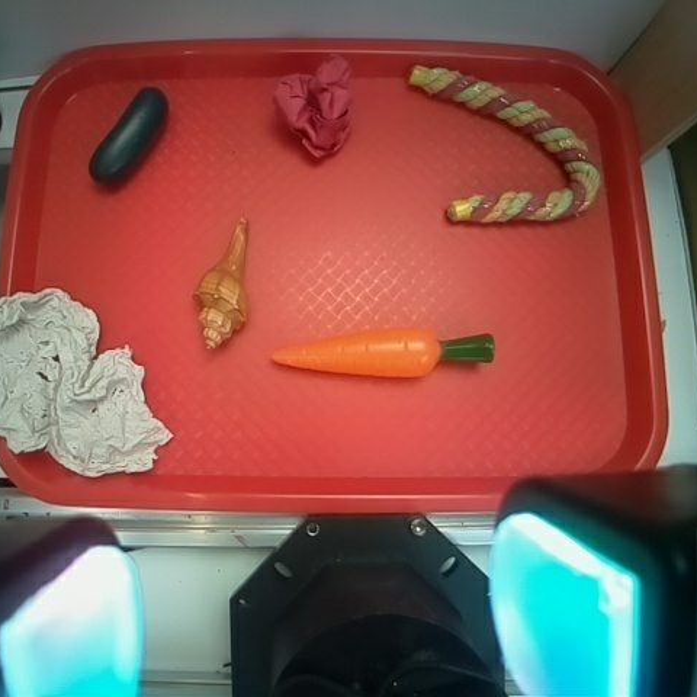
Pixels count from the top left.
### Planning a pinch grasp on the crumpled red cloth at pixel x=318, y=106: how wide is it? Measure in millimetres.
roughly 42 mm

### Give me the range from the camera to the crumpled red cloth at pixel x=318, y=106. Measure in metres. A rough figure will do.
roughly 0.29 m

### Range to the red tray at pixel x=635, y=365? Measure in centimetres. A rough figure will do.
roughly 29 cm

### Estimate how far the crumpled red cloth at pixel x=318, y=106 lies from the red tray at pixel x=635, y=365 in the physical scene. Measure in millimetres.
roughly 254 mm

